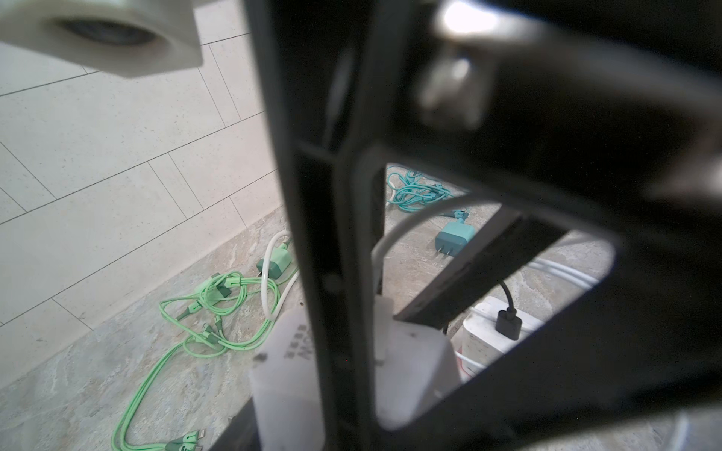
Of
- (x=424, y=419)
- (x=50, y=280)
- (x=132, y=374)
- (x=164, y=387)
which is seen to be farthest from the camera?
(x=50, y=280)

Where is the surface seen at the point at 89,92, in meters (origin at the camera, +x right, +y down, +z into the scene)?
(-0.407, -0.218, 0.397)

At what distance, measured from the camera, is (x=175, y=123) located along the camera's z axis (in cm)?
47.9

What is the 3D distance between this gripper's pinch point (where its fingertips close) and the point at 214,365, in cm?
31.1

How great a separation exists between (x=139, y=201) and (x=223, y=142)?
190mm

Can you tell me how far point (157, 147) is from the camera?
0.471 metres

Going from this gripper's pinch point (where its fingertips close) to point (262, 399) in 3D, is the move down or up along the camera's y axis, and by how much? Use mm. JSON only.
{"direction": "up", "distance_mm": 18}

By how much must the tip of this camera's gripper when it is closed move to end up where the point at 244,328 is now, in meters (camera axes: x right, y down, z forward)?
(-0.149, 0.068, 0.271)

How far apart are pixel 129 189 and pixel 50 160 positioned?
0.318 ft

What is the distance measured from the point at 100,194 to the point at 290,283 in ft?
1.196

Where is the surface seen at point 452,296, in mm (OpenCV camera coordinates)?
(30, 16, 74)

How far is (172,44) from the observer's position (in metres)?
0.068

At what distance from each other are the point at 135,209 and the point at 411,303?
0.580 metres

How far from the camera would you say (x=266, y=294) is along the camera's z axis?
11.63 inches

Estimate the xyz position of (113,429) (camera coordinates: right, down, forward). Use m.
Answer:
(-0.280, 0.209, 0.298)

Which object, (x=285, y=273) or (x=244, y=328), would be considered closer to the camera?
(x=244, y=328)

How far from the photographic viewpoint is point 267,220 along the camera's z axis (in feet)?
1.963

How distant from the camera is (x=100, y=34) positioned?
0.064 metres

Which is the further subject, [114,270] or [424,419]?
[114,270]

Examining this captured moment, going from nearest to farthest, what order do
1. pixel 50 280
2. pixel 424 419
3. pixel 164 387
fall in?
pixel 424 419 → pixel 164 387 → pixel 50 280

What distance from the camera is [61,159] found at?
39.6 centimetres

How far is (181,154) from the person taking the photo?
1.639ft

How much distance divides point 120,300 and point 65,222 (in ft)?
0.525

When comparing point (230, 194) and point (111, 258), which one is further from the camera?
point (230, 194)

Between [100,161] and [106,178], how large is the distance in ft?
0.090

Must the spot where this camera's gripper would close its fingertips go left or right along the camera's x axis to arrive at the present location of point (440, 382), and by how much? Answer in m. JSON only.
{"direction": "right", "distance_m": 0.022}

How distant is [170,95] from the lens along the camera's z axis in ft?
1.523
